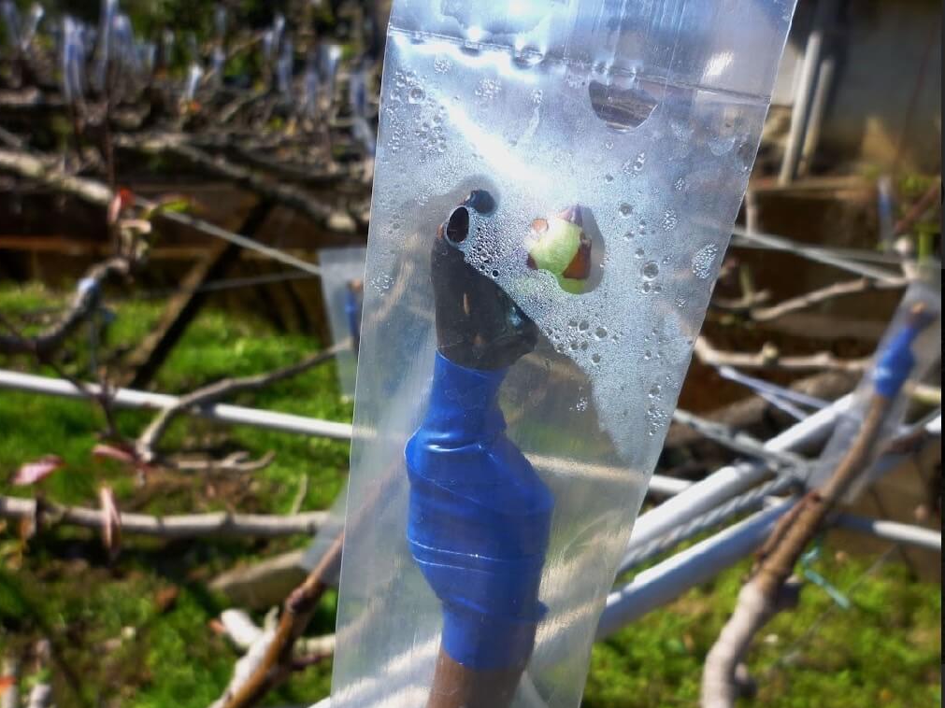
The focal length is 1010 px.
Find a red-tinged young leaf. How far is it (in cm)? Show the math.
Position in the image: (110, 520)
Edges: (106, 485), (114, 557)
Span in pixels = sqrt((114 - 106)**2 + (557 - 485)**2) = 72 px
Actual span ~ 5.3 cm
Depth = focal length * actual span / span in pixels = 1010 * 5.3 / 72 = 74.3 cm
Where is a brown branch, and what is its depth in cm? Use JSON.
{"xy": [129, 520], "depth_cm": 85.2}
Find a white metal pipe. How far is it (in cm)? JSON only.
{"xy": [221, 413], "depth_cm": 88.9}
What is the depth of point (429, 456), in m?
0.395
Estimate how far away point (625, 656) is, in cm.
82.8
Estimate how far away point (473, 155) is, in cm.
37.5
